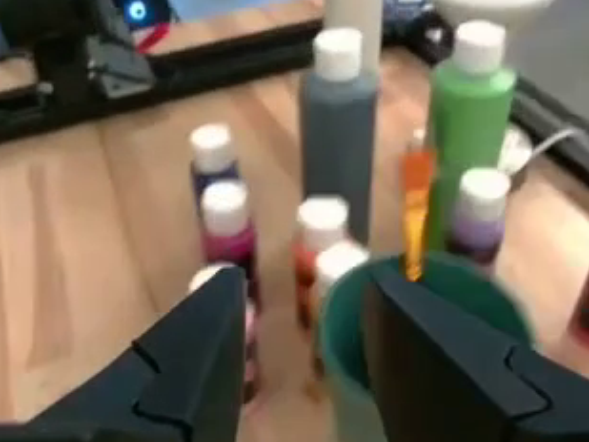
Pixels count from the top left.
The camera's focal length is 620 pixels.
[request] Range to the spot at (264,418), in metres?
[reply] 0.364 metres
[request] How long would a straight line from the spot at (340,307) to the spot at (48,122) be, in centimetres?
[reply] 42.9 centimetres
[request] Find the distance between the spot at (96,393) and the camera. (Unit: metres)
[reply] 0.063 metres
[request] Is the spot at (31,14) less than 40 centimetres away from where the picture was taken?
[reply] nope
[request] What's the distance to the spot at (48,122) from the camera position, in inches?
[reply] 23.2 inches
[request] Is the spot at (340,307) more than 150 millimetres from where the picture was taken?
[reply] yep
